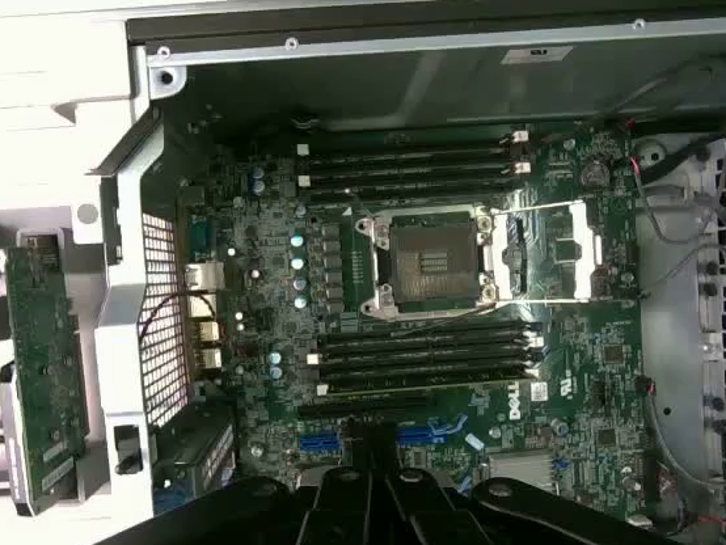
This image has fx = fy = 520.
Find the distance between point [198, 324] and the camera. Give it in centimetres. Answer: 32.7 cm
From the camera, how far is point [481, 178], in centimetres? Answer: 35.6 cm
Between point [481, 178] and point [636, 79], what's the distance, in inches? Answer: 4.1 in
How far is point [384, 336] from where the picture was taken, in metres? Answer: 0.353 m
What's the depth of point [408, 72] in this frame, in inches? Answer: 10.4 in
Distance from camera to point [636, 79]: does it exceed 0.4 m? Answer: Nope
